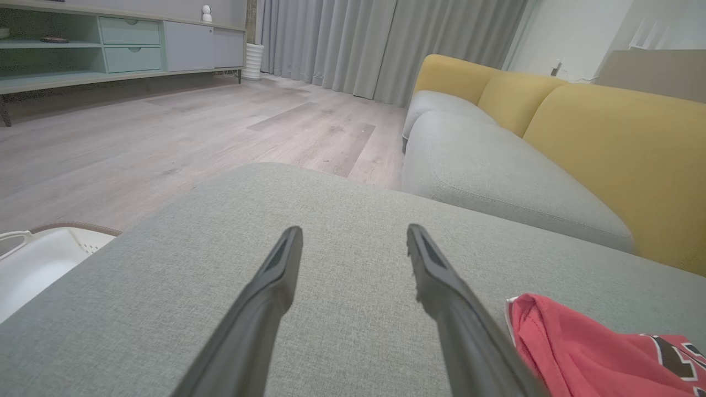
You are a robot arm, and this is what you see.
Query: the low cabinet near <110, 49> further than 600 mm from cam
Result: Yes.
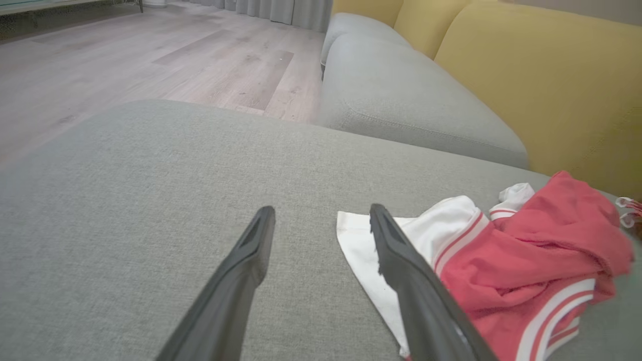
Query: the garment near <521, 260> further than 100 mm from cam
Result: Yes.
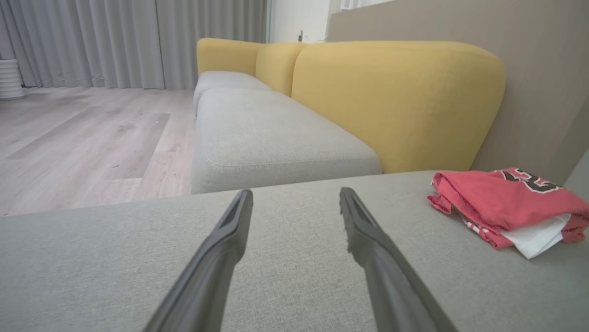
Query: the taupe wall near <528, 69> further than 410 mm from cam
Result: Yes.
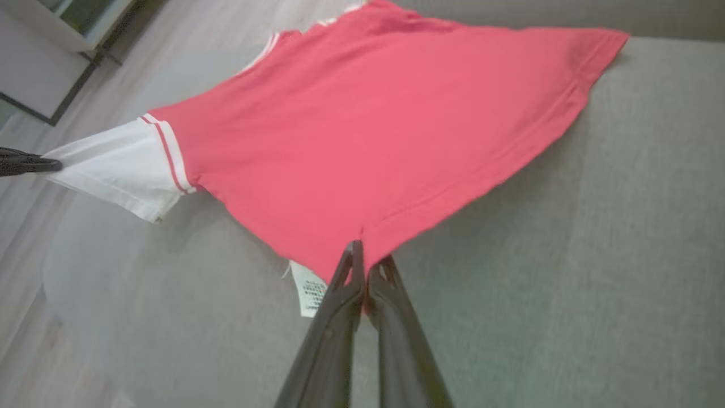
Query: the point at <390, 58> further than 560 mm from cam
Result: No.
